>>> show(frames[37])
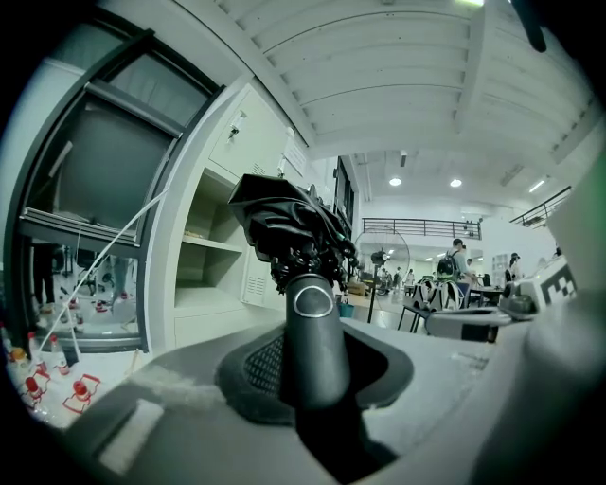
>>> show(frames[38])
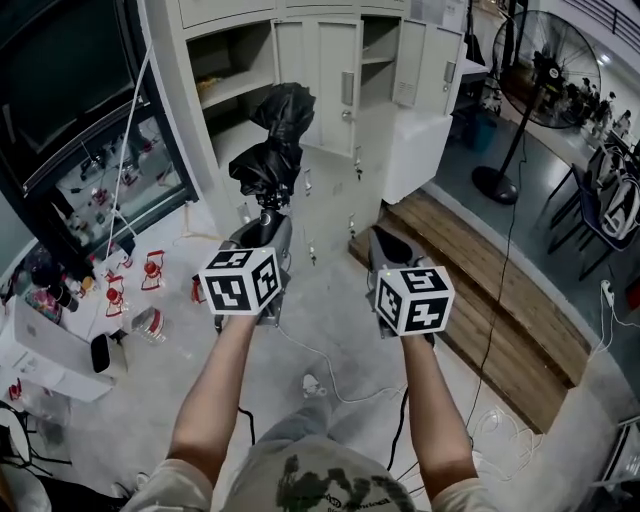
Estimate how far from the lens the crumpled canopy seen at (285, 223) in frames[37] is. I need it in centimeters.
around 10.4 centimeters
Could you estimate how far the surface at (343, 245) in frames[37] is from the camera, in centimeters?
around 11.5 centimeters
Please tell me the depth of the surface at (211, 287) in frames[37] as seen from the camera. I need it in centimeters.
around 60.1 centimeters
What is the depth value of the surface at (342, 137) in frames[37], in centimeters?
around 153.2 centimeters
